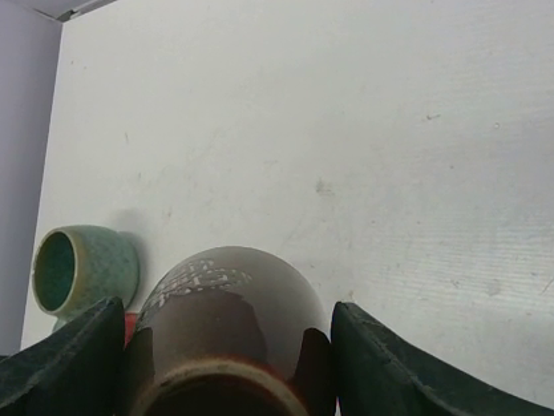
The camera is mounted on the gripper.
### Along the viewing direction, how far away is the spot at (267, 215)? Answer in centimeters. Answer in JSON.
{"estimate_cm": 48.0}

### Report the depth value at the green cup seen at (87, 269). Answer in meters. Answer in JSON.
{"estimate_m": 0.513}

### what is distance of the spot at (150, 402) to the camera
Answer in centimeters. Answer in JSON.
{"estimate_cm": 9.9}

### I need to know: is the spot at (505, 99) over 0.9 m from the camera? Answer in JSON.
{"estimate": false}

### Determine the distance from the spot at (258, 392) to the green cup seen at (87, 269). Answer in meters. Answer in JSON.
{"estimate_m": 0.455}

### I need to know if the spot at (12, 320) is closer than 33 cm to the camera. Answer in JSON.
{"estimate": false}

